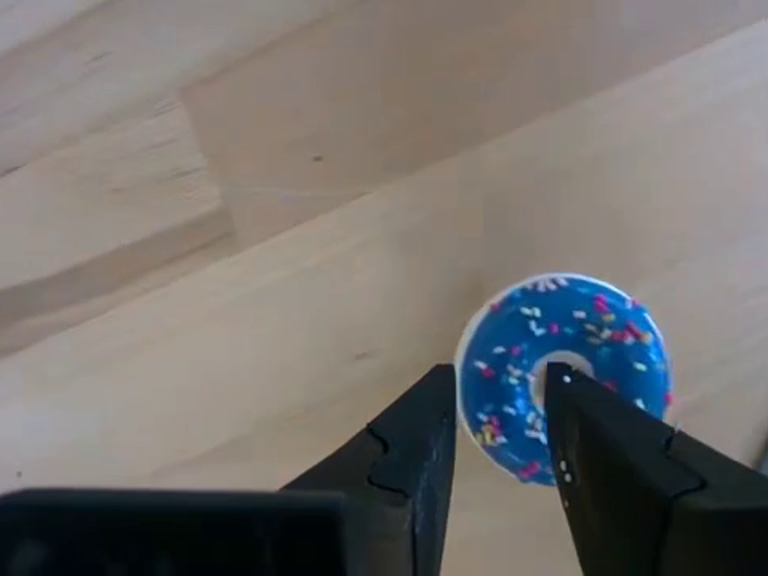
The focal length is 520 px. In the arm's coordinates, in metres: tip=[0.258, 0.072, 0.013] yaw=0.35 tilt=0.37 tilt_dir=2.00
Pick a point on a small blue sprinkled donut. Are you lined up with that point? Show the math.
Small blue sprinkled donut: pixel (612, 346)
Going straight down, the gripper lands at: (484, 383)
Error right in the picture ≈ 0.026 m
Error up in the picture ≈ 0.007 m
Picture right, in the arm's axes = (cos(yaw), sin(yaw)) = (cos(0.35), sin(0.35)) = (0.939, 0.343)
Picture up, in the arm's axes = (-sin(yaw), cos(yaw)) = (-0.343, 0.939)
Move = error right × picture right + error up × picture up = 0.026 × (0.939, 0.343) + 0.007 × (-0.343, 0.939) = (0.022, 0.015) m
Target = tip + move = (0.258, 0.072) + (0.022, 0.015) = (0.280, 0.087) m
Distance to move = √(0.022² + 0.015²) = 0.027 m
Lined up (within 0.02 m)? 0.027 ≥ 0.02, so no
